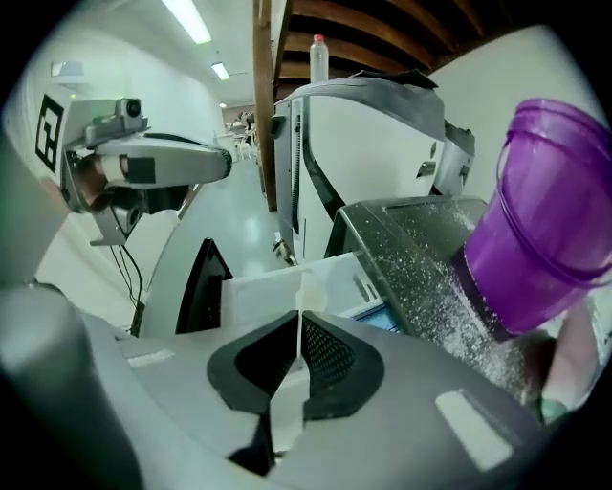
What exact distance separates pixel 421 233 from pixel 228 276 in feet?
0.770

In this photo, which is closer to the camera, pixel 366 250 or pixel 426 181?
pixel 366 250

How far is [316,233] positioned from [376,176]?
0.296m

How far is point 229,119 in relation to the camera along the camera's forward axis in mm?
3158

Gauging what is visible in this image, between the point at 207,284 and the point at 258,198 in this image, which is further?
the point at 258,198

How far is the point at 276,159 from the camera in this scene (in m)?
0.652

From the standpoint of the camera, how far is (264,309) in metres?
0.126

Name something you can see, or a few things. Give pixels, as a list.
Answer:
- thin white scoop handle [301,290]

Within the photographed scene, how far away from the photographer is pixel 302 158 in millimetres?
451

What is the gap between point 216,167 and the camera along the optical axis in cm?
9.2

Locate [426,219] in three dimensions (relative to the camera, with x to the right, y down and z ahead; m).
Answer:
(0.157, -0.027, 0.152)

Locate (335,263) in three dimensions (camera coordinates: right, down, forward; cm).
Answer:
(3.6, 2.6, 16.1)

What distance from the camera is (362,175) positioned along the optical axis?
33.5cm

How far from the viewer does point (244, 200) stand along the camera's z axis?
6.479 ft

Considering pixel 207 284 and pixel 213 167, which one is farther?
pixel 207 284

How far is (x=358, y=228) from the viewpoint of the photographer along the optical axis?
0.136 m

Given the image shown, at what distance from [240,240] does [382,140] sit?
4.676 ft

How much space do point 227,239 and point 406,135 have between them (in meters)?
1.584
